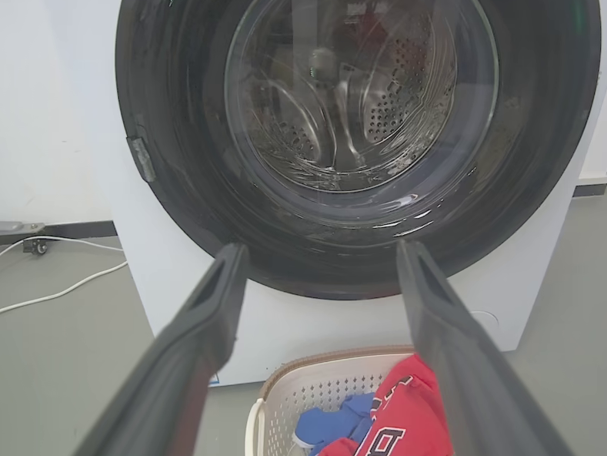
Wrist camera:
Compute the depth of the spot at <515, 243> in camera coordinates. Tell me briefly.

Relative to the camera, the spot at <515, 243> sits at a depth of 0.533 m.

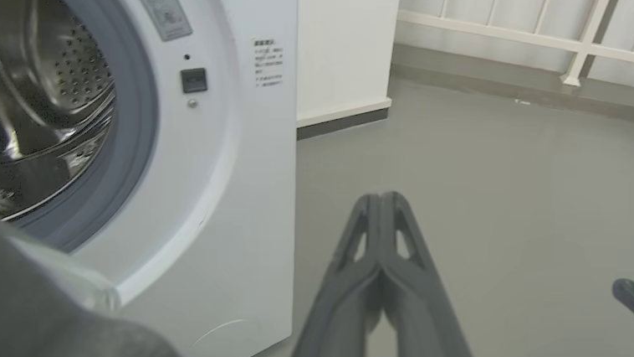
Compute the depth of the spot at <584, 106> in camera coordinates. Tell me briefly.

Relative to the camera, the spot at <584, 106> sits at a depth of 1.386 m.

